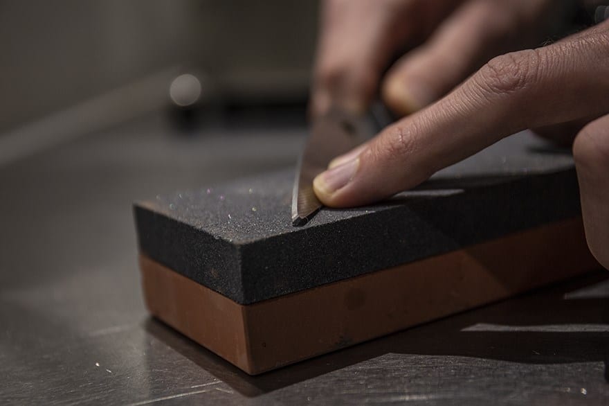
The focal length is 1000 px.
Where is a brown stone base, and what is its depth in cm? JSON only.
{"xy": [365, 298], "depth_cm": 25.6}
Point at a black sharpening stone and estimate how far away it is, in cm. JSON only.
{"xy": [352, 239], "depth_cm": 25.0}
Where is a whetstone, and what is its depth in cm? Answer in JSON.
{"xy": [356, 255], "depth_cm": 25.2}
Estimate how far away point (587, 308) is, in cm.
27.1
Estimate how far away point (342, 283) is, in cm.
25.1
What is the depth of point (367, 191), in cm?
25.9
